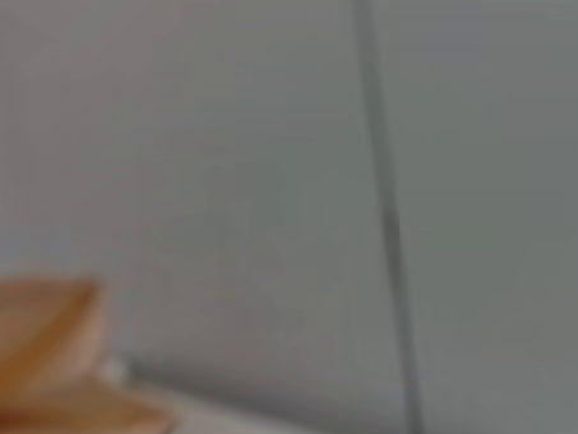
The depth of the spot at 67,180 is 0.708 m.
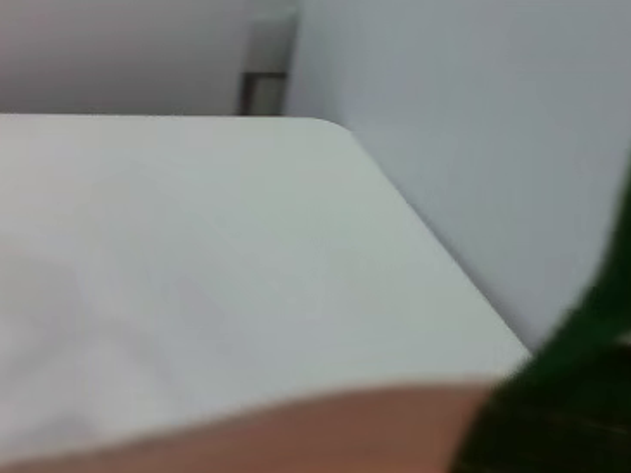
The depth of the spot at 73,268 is 0.565 m.
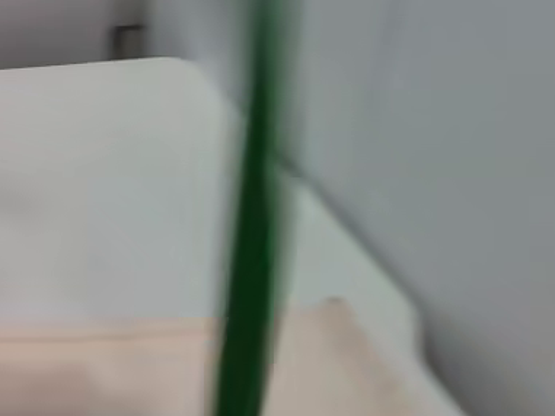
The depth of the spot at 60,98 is 0.741 m.
